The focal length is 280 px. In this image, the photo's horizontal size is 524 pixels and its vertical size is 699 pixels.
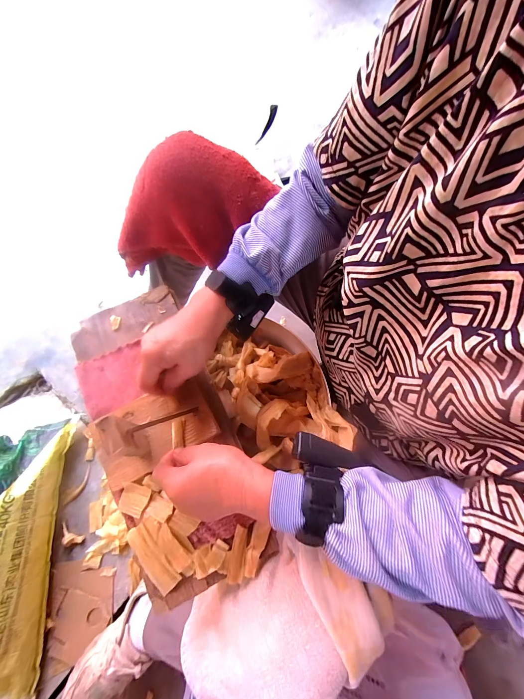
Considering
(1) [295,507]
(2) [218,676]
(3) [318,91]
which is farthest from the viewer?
(3) [318,91]

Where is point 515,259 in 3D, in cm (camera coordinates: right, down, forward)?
(14.9, -5.3, 16.3)

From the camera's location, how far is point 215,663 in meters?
0.305

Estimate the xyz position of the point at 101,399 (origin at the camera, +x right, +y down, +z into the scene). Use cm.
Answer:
(-21.5, 6.7, 37.2)

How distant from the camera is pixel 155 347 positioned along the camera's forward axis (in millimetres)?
298

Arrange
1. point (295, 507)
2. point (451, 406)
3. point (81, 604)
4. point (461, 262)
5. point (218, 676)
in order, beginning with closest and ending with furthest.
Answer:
point (461, 262) → point (451, 406) → point (295, 507) → point (218, 676) → point (81, 604)

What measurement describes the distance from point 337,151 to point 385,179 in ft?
0.166

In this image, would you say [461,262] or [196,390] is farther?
[196,390]

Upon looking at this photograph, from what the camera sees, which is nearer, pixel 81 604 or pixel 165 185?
pixel 165 185

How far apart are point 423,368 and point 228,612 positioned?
34.6 cm

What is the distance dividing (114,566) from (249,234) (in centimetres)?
71.8

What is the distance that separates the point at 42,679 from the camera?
0.522 meters

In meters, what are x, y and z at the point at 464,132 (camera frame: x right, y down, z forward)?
(0.117, -0.126, 0.161)

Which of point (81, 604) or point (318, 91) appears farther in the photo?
point (318, 91)

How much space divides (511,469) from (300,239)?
26.5 centimetres

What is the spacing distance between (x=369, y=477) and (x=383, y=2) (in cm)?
192.5

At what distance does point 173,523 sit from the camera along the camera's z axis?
0.327 m

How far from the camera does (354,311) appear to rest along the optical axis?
27.3 cm

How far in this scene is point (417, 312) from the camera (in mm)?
245

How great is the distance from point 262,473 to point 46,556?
57.9 centimetres

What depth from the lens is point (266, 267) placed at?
0.308 meters

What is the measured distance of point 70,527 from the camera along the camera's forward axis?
23.88 inches

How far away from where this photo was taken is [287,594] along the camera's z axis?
0.960 ft
